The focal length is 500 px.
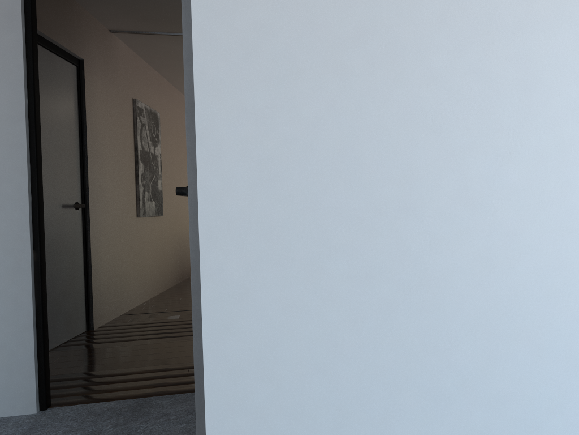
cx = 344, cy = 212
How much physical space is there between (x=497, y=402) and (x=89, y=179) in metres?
3.71

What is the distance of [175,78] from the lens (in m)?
5.98

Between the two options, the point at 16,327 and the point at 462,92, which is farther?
the point at 16,327

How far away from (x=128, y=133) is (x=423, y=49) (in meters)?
4.33

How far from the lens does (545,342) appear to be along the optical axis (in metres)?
1.04

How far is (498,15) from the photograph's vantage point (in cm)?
102

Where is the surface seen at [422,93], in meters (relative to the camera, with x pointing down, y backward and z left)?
(-0.24, -1.01, -0.16)

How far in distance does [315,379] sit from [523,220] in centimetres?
54

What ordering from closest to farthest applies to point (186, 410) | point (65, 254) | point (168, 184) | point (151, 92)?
point (186, 410)
point (65, 254)
point (151, 92)
point (168, 184)

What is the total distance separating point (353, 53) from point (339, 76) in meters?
0.05

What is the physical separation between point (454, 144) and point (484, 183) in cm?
10

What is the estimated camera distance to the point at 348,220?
101 centimetres

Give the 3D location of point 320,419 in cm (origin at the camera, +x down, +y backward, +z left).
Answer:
(42, -101, 5)

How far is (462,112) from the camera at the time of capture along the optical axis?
1.02 meters

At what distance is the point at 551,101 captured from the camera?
3.39ft

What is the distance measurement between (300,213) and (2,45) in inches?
80.1

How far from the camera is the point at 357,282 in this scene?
1.01 metres

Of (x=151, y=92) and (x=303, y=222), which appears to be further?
(x=151, y=92)

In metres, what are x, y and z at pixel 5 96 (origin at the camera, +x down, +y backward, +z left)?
(-0.52, -2.23, 1.52)

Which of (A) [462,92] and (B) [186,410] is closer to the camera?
(A) [462,92]

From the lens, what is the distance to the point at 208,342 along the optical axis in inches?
39.0

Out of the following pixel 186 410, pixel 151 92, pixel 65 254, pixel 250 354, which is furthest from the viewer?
pixel 151 92

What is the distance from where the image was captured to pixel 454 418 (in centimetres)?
102
